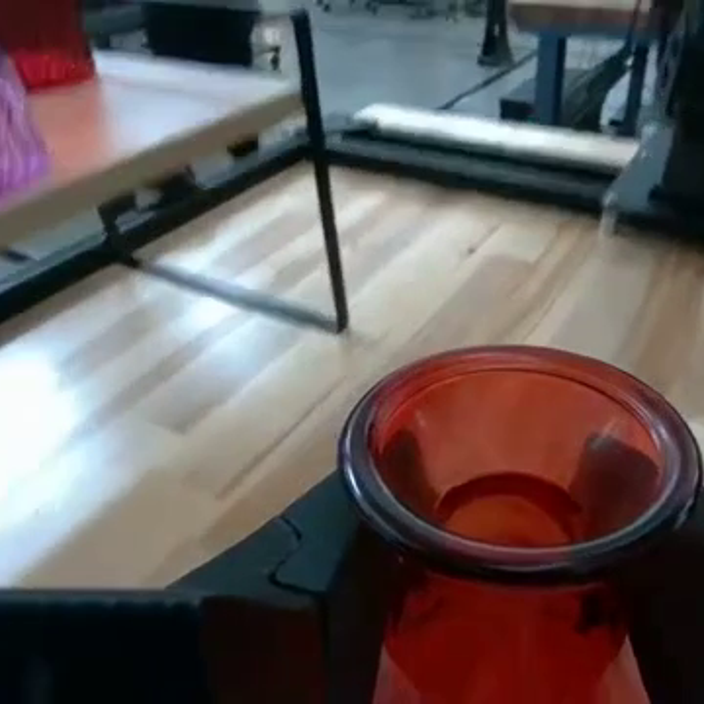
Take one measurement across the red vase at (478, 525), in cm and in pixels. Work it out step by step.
True size ~ 3.5 cm
Endpoints: (368, 525), (677, 525)
Apparent size = 677 - 368 = 309 px
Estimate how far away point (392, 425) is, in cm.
8.5
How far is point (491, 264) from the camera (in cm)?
45.7
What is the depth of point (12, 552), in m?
0.27
